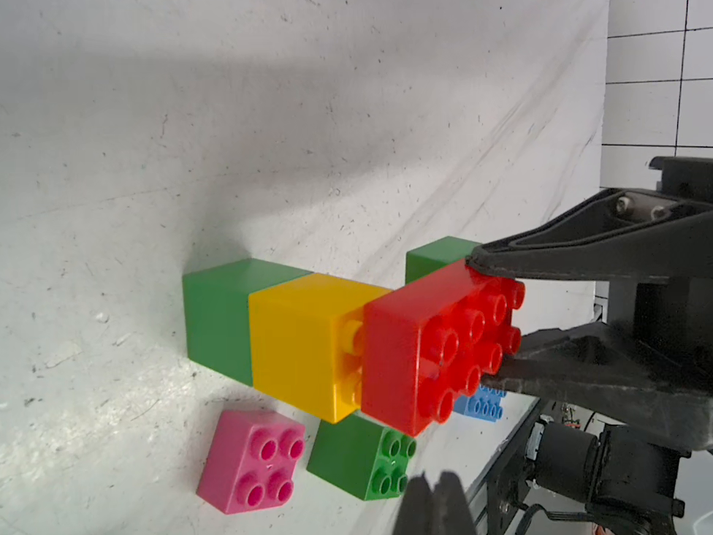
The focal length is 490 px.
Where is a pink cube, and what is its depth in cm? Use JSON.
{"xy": [260, 441], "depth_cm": 19.4}
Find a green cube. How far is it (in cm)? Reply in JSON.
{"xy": [216, 289], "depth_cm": 17.4}
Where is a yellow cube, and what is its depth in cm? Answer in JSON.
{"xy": [309, 313], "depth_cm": 14.8}
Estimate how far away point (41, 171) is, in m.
0.14
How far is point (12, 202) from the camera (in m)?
0.14
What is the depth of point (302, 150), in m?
0.23
